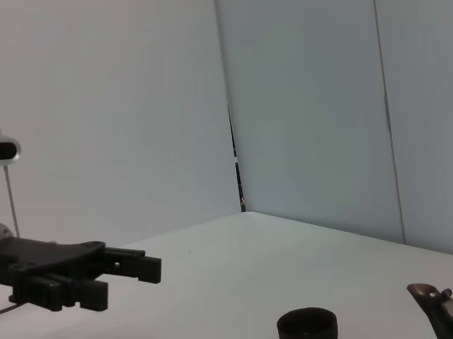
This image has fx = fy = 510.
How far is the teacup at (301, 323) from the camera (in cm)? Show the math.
Real span ≈ 5.3 cm
Edge pixels: (277, 323), (337, 323)
Span in pixels = 337 − 277 = 60 px
Distance = focal length × real span ÷ span in pixels = 510 × 5.3 ÷ 60 = 45.0 cm
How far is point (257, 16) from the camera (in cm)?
86.6
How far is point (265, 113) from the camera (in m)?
0.903
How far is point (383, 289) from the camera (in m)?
0.550
